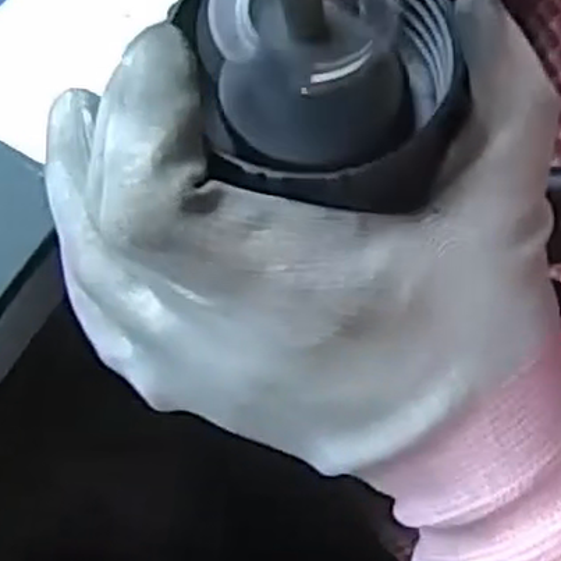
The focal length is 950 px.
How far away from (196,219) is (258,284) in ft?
0.060

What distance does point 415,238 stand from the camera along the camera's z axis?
0.664ft

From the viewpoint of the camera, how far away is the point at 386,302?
0.647 ft

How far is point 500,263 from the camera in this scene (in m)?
0.208

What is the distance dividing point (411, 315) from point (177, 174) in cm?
5.8

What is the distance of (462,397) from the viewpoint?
0.679ft

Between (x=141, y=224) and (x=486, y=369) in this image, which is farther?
(x=486, y=369)

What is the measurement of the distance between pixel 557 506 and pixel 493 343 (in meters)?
0.041

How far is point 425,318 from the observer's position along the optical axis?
7.95 inches

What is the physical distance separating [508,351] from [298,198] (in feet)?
0.191

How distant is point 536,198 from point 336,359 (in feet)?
0.189

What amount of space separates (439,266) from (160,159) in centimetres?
6.5

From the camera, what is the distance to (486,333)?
8.17 inches

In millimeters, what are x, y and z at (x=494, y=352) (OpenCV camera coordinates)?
(47, 15, 209)

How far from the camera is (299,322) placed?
7.61 inches

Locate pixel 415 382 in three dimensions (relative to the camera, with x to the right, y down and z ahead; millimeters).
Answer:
(29, 21, 203)

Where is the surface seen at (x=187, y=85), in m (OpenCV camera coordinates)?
(-0.018, -0.039, 0.187)

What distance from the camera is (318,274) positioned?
191 millimetres

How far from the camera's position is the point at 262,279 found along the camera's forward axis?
7.39 inches
